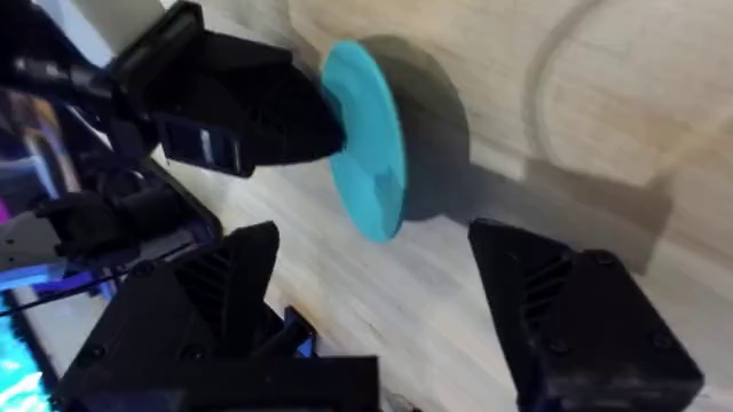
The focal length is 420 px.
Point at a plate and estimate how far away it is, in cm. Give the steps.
Location: (370, 153)
Opposite edges: (355, 41), (376, 240)
Size in the image = sqrt((376 - 355)**2 + (240 - 41)**2) = 200 px
Physical size ~ 11.1 cm
Distance = focal length * physical size / size in the image = 420 * 11.1 / 200 = 23.3 cm
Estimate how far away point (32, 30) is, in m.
0.23
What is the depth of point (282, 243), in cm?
41.2
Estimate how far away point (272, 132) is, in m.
0.24
